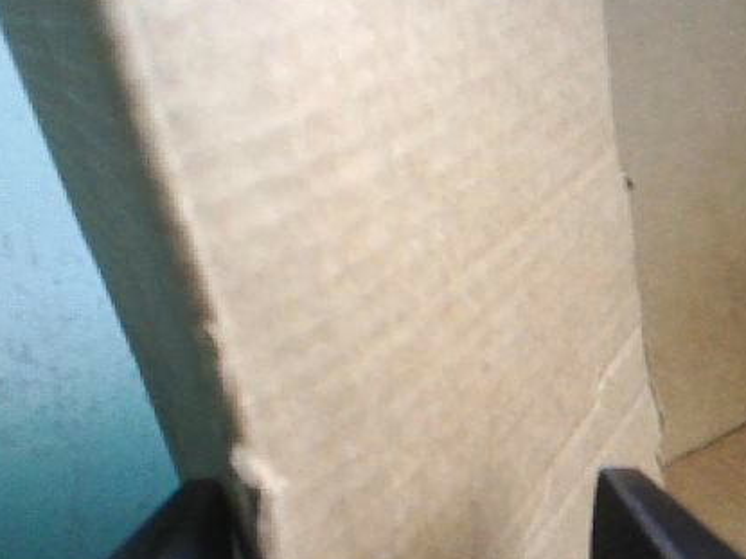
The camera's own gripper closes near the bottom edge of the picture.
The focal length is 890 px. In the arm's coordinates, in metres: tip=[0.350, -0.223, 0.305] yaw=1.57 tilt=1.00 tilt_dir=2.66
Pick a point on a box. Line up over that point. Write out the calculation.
Box: pixel (344, 142)
Going straight down, the gripper lands at: (412, 541)
Offset right in the image ≈ -0.027 m
Offset up in the image ≈ 0.041 m
Image right, in the arm's axes = (cos(yaw), sin(yaw)) = (cos(1.57), sin(1.57)) = (0.001, 1.000)
Image up, in the arm's axes = (-sin(yaw), cos(yaw)) = (-1.000, 0.001)
Move = offset right * image right + offset up * image up = -0.027 * (0.001, 1.000) + 0.041 * (-1.000, 0.001) = (-0.041, -0.027) m
Goal = tip + move = (0.350, -0.223) + (-0.041, -0.027) = (0.309, -0.250) m
Distance to move = sqrt((-0.041)^2 + (-0.027)^2) = 0.049 m
Lined up before the move (within 0.02 m)? 0.049 >= 0.02, so no
